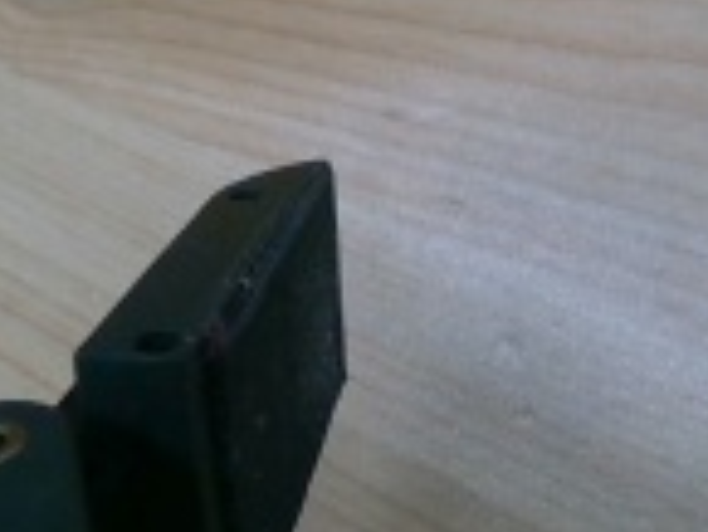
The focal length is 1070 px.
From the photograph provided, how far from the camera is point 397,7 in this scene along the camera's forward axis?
0.15 metres

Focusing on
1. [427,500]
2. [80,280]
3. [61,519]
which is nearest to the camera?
[61,519]

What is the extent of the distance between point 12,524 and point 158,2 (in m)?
0.11

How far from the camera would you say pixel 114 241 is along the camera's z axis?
0.14m

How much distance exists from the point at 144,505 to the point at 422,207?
0.07m

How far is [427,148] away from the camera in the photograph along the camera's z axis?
138mm

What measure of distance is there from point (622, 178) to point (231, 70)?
0.190 ft

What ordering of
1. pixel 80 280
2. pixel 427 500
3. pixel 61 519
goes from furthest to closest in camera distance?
1. pixel 80 280
2. pixel 427 500
3. pixel 61 519

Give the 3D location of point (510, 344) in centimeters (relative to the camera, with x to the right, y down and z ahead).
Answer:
(1.8, 0.9, 12.1)

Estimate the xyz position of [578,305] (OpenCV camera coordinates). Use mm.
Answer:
(26, 5, 121)

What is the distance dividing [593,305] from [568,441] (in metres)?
0.02

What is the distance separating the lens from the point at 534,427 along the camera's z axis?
0.12 m

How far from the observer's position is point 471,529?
0.369ft

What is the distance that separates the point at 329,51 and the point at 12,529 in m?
0.10

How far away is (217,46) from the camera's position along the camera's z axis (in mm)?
156

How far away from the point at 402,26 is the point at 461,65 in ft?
0.04

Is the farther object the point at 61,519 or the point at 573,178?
the point at 573,178

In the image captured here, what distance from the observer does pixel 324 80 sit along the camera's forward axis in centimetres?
14.7

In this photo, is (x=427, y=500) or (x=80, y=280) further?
(x=80, y=280)

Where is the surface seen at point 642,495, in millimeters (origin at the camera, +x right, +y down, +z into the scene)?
(30, 24, 109)

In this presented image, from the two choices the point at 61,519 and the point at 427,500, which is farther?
the point at 427,500

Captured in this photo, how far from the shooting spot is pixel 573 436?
114 millimetres

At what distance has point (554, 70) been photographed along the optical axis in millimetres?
138
